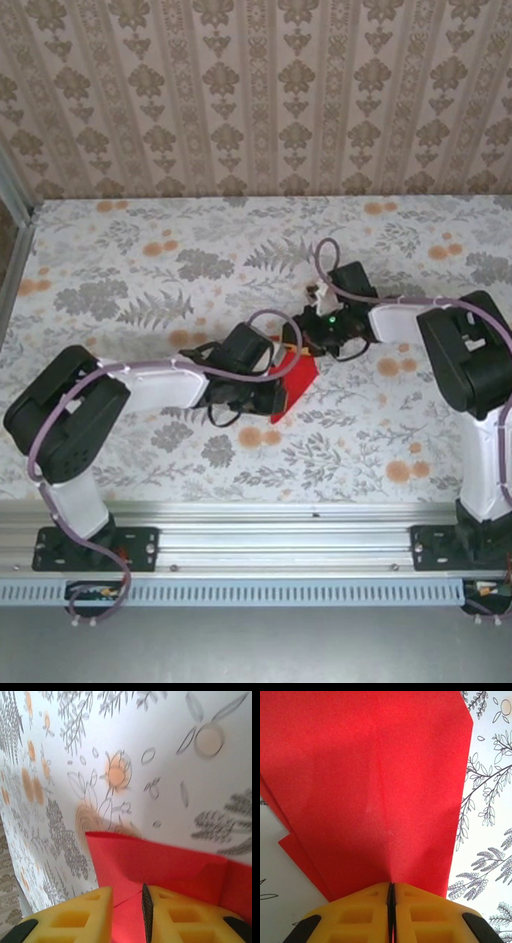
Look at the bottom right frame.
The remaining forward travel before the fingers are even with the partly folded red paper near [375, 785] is 1.4 centimeters.
